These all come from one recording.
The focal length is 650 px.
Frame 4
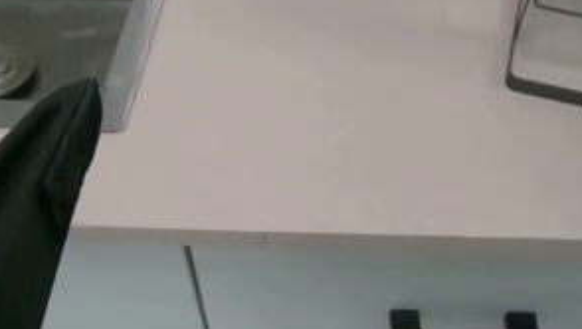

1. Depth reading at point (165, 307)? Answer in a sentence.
From where the picture was taken, point (165, 307) is about 42.2 cm away.
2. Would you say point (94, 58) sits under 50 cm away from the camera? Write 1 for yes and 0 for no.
0
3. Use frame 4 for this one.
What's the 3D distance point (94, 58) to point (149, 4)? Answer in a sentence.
The 3D distance between point (94, 58) and point (149, 4) comes to 23.1 cm.
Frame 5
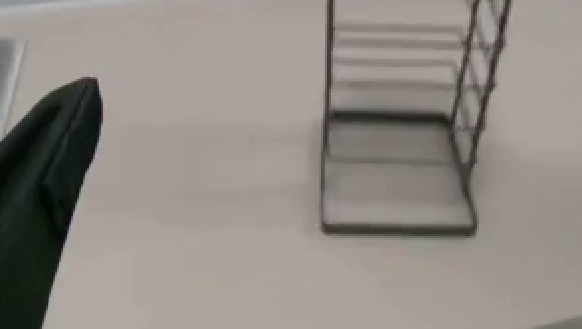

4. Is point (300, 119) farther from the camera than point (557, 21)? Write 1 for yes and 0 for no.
0
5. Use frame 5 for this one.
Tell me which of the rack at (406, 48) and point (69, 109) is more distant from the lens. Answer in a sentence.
Ranking the rack at (406, 48) and point (69, 109) by depth, the farther comes out as the rack at (406, 48).
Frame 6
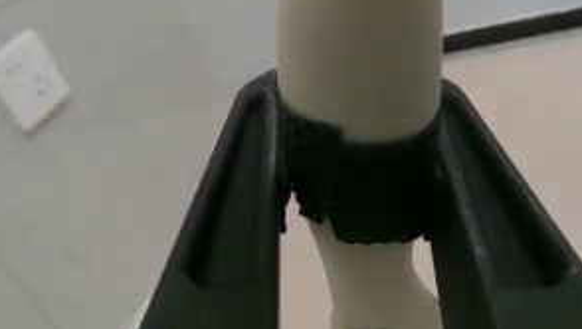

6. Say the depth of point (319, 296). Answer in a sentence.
Point (319, 296) appears at a camera distance of 71.8 cm.
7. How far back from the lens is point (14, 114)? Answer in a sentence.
The depth of point (14, 114) is 70.5 cm.
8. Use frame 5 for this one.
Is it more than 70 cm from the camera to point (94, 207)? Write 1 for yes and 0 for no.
0
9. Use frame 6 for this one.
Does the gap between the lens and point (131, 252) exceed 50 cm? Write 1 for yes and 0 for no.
1
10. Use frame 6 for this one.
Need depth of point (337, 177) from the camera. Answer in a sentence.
Along the camera's viewing axis, point (337, 177) is 9.8 cm out.
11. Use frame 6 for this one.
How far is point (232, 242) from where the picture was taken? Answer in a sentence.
Point (232, 242) is at a depth of 8.3 cm.
